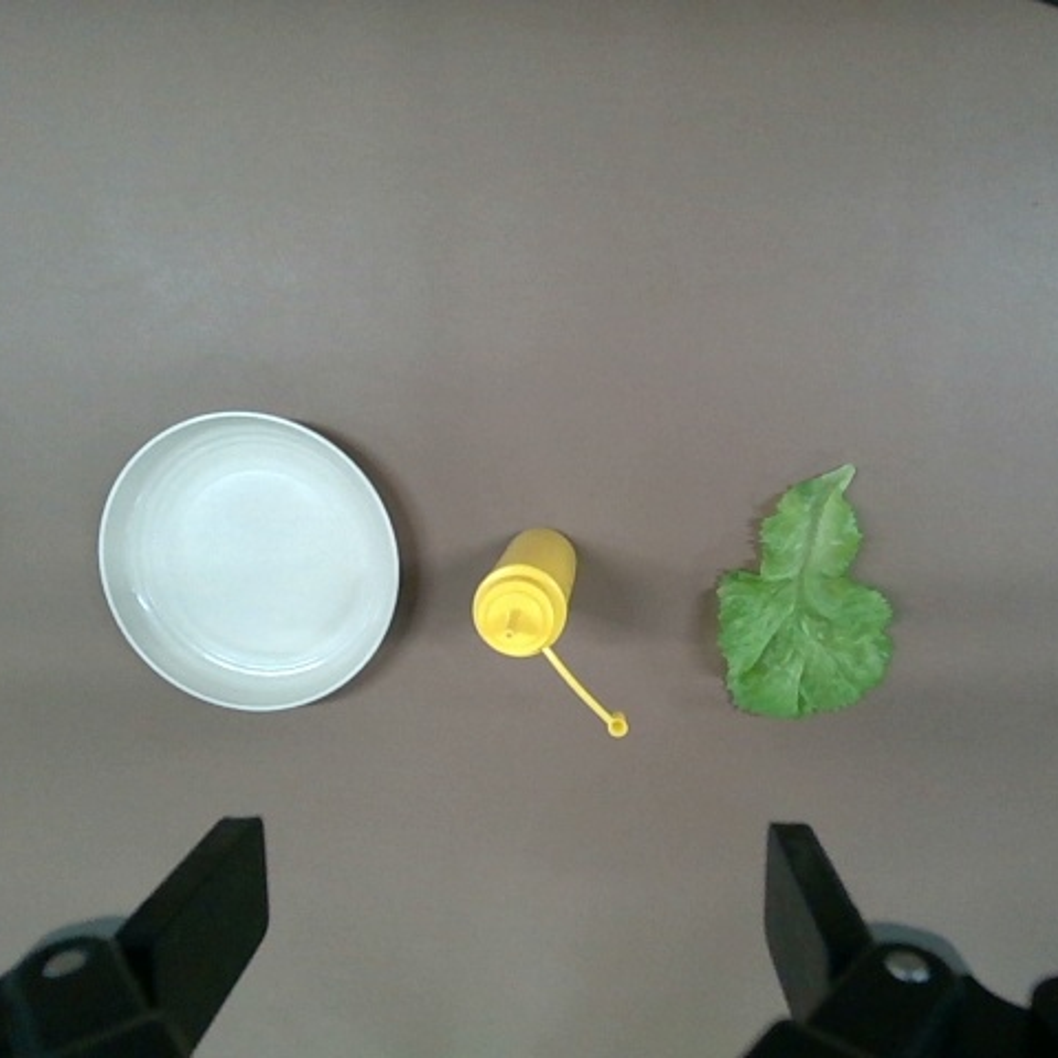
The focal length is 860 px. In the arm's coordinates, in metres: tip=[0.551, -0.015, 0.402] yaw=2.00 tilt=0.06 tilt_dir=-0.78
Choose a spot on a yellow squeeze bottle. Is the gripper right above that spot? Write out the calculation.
Yellow squeeze bottle: at (525, 591)
Spot straight below the gripper: (590, 540)
Gap right in the picture ≈ -0.027 m
Gap up in the picture ≈ -0.004 m
Picture right, in the arm's axes = (cos(yaw), sin(yaw)) = (cos(2.00), sin(2.00)) = (-0.416, 0.909)
Picture up, in the arm's axes = (-sin(yaw), cos(yaw)) = (-0.909, -0.416)
Move = gap right · picture right + gap up · picture up = -0.027 · (-0.416, 0.909) + (-0.004) · (-0.909, -0.416) = (0.015, -0.023) m
Goal = tip + move = (0.551, -0.015) + (0.015, -0.023) = (0.566, -0.038) m
Distance to move = √(0.015² + (-0.023)²) = 0.027 m
Lined up (within 0.02 m)? 0.027 ≥ 0.02, so no
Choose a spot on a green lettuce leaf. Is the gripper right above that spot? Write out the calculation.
Green lettuce leaf: at (805, 607)
Spot straight below the gripper: (590, 540)
Gap right in the picture ≈ 0.137 m
Gap up in the picture ≈ -0.041 m
Picture right, in the arm's axes = (cos(yaw), sin(yaw)) = (cos(2.00), sin(2.00)) = (-0.416, 0.909)
Picture up, in the arm's axes = (-sin(yaw), cos(yaw)) = (-0.909, -0.416)
Move = gap right · picture right + gap up · picture up = 0.137 · (-0.416, 0.909) + (-0.041) · (-0.909, -0.416) = (-0.020, 0.142) m
Goal = tip + move = (0.551, -0.015) + (-0.020, 0.142) = (0.531, 0.127) m
Distance to move = √((-0.020)² + 0.142²) = 0.143 m
Lined up (within 0.02 m)? 0.143 ≥ 0.02, so no
